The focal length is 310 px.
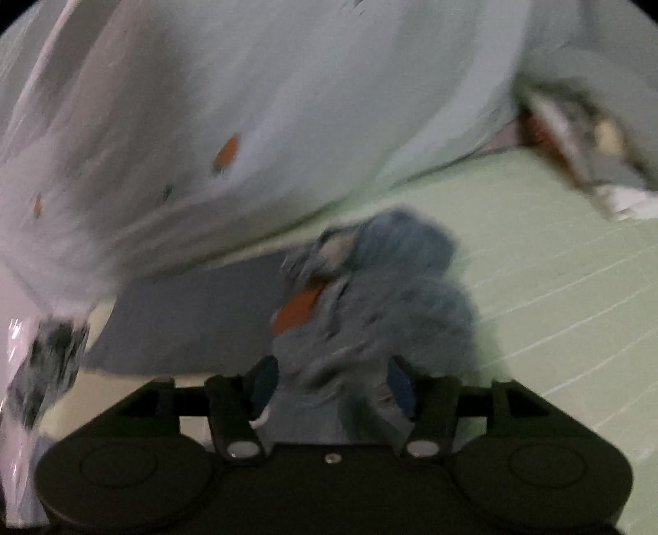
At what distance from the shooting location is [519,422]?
60mm

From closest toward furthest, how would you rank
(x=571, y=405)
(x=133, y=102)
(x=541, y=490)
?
(x=541, y=490), (x=571, y=405), (x=133, y=102)

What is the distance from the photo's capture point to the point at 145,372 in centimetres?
37.4

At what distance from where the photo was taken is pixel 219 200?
0.48 metres

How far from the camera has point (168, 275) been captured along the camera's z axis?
0.57 m

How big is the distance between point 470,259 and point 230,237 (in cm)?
41.3

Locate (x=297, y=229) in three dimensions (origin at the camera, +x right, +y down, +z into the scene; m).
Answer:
(-0.065, -0.097, 0.527)

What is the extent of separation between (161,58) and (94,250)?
0.38m

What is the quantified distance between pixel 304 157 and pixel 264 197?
97mm

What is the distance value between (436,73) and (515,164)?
219 mm

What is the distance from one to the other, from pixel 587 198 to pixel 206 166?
592 mm

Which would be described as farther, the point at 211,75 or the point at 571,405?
the point at 211,75

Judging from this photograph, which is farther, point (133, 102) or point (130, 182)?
point (130, 182)

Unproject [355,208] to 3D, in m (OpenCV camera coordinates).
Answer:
(0.036, -0.133, 0.515)

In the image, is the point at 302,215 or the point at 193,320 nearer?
the point at 193,320

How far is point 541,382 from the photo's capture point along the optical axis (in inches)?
7.92

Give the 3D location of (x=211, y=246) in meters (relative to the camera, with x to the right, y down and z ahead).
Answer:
(-0.232, -0.075, 0.546)

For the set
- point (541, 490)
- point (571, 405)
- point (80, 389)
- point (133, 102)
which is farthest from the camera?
point (80, 389)

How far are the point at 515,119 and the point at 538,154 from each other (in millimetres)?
99

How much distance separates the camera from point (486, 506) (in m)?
0.04

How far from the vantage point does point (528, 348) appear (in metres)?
0.23

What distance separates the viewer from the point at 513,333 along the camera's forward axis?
0.25m

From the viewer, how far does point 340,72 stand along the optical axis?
363mm
